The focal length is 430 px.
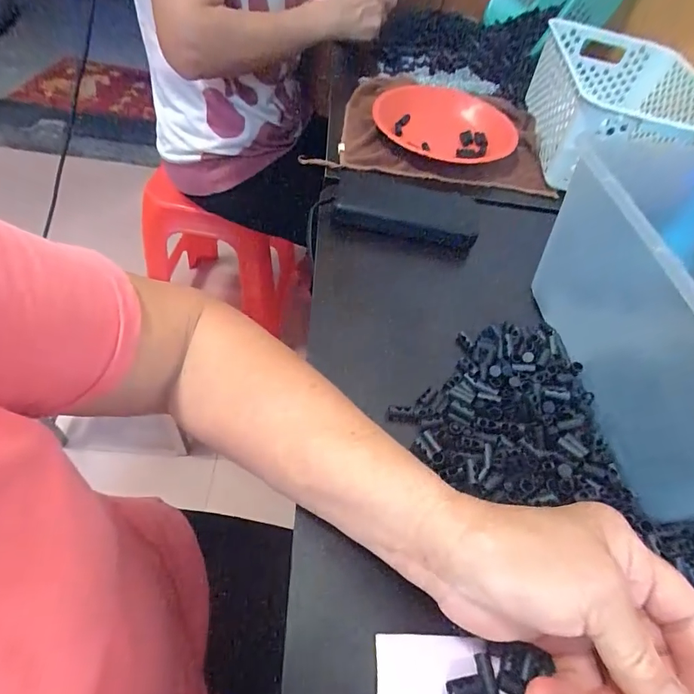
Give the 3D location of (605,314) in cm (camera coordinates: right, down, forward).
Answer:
(25.5, -3.2, 42.4)

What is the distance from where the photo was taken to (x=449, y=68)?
0.783 metres

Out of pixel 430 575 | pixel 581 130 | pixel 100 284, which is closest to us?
pixel 430 575

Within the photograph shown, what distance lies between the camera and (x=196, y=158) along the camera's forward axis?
31.58 inches

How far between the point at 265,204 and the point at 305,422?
2.455 feet

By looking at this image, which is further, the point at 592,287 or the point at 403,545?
the point at 592,287

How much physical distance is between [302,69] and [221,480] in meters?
0.900

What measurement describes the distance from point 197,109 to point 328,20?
26.3cm

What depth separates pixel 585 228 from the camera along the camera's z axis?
392 mm

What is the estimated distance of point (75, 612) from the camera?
19.4 centimetres

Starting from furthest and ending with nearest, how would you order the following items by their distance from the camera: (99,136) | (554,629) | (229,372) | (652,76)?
(99,136), (652,76), (229,372), (554,629)

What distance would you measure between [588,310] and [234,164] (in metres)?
0.691

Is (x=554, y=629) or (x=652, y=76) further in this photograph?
(x=652, y=76)

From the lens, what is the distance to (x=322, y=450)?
0.237 meters

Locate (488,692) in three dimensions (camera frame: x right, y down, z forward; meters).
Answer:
(0.074, 0.182, 0.226)

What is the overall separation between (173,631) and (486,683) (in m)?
0.230

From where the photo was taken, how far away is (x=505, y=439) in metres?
0.307

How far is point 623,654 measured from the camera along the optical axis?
177 millimetres

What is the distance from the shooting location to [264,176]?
0.845 metres

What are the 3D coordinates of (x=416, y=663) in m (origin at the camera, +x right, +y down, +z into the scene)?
(0.037, 0.171, 0.232)

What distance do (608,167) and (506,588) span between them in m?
0.521

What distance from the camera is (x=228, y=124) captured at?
0.782 m

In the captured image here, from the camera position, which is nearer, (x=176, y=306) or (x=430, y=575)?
(x=430, y=575)
